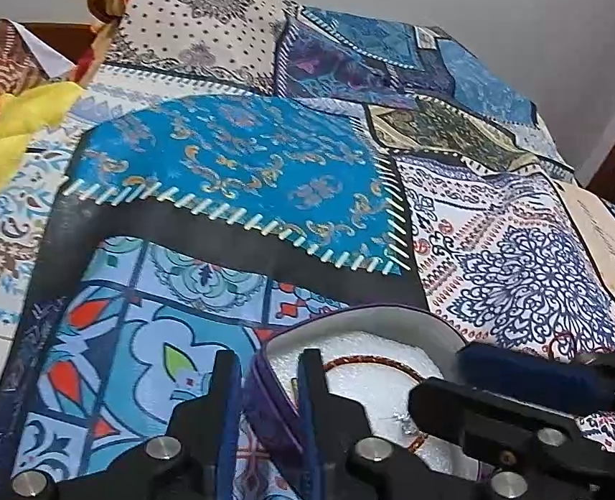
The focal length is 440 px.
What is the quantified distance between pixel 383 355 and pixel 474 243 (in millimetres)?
158

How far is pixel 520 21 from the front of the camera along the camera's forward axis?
1.438 meters

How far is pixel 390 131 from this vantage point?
0.461 meters

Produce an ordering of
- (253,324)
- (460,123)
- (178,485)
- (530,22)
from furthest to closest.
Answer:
1. (530,22)
2. (460,123)
3. (253,324)
4. (178,485)

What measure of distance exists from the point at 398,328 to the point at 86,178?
0.618ft

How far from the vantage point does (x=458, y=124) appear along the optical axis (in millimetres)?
531

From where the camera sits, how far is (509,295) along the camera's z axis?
0.825 ft

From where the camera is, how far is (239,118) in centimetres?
32.6

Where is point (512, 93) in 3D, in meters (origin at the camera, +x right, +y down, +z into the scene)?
(0.407, -0.306, 0.765)

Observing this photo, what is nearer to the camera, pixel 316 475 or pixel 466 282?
pixel 316 475

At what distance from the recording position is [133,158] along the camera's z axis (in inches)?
9.63

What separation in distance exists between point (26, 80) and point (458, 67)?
0.836 metres

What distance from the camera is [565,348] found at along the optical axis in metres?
0.209

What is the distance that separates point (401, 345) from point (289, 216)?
11.2 centimetres

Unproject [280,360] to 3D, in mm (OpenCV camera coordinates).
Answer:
(-10, 43, 167)

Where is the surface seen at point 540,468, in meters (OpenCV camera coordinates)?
(0.056, 0.051, 0.084)

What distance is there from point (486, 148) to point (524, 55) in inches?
55.88

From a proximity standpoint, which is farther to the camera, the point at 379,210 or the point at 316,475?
the point at 379,210

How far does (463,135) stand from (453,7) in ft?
3.934

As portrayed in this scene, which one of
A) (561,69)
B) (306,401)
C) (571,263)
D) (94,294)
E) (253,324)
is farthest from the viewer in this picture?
(561,69)

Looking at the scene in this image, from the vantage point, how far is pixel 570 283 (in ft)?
0.820

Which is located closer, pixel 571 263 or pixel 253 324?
pixel 253 324

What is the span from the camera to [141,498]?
0.203 ft
